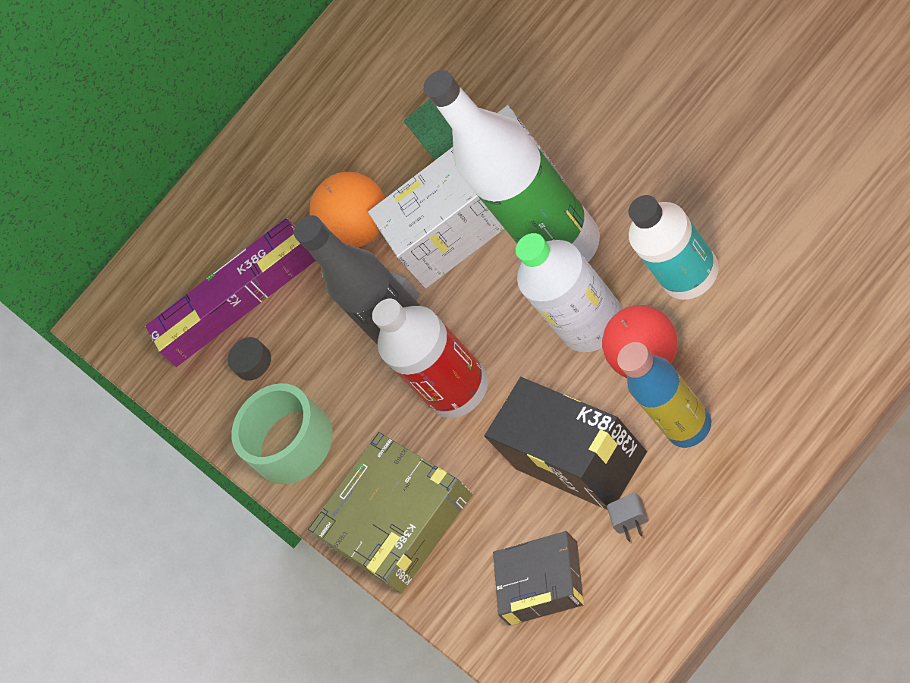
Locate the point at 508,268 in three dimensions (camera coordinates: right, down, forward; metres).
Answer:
(0.055, -0.076, 2.594)

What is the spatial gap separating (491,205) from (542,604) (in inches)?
15.60

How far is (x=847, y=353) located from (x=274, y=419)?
2.040ft

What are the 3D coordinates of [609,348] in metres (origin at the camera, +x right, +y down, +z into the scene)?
(0.149, 0.007, 2.416)

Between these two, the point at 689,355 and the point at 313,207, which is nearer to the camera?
the point at 689,355

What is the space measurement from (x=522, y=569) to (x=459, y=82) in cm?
62.5

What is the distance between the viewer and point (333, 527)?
8.166ft

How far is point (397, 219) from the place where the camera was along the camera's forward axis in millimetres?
2600

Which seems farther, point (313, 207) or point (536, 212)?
point (313, 207)

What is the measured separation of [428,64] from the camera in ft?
9.124

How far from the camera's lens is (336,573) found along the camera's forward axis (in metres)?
3.288

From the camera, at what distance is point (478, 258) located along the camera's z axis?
2618mm

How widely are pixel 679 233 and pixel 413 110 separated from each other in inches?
18.31

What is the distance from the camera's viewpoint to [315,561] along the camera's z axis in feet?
10.864

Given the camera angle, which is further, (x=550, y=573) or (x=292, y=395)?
(x=292, y=395)

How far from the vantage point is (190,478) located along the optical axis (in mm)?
3475

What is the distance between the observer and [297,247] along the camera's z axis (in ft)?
8.820

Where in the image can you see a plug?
[627,514]
